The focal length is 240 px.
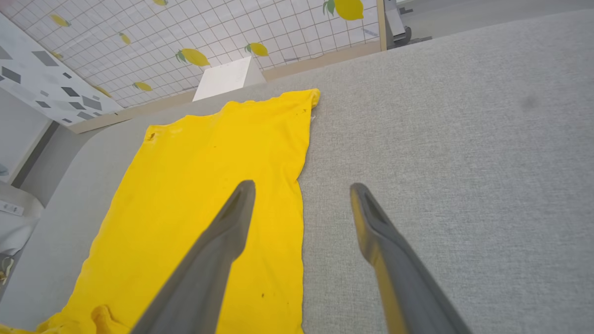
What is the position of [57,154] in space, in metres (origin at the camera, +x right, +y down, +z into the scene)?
(-1.471, -0.077, 1.421)

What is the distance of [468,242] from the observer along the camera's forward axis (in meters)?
0.20

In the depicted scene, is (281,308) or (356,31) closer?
(281,308)

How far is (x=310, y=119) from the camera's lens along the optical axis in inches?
12.68

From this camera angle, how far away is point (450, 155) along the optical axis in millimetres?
242

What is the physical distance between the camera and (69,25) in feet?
2.67

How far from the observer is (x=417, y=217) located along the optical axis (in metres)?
0.22

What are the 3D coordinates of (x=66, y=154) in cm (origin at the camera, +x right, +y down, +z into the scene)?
(-134.8, -7.0, 135.8)

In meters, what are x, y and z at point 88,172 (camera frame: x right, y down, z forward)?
(-0.430, 0.012, 0.485)

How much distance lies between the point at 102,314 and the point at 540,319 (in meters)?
0.43

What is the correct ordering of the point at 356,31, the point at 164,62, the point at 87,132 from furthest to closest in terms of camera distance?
the point at 87,132, the point at 164,62, the point at 356,31

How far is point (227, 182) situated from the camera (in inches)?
12.54

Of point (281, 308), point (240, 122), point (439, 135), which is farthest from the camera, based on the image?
point (240, 122)

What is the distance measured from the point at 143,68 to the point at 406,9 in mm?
1073

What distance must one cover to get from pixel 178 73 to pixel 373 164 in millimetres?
1001

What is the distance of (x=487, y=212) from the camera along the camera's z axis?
8.15 inches

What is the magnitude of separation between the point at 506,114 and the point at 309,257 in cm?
24.6

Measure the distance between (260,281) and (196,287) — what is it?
19.9 cm

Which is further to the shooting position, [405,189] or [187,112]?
[187,112]

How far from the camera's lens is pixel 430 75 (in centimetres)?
30.2

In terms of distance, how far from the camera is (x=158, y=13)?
776 mm

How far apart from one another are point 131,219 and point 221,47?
74.1 cm

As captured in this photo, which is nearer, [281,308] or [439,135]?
[281,308]
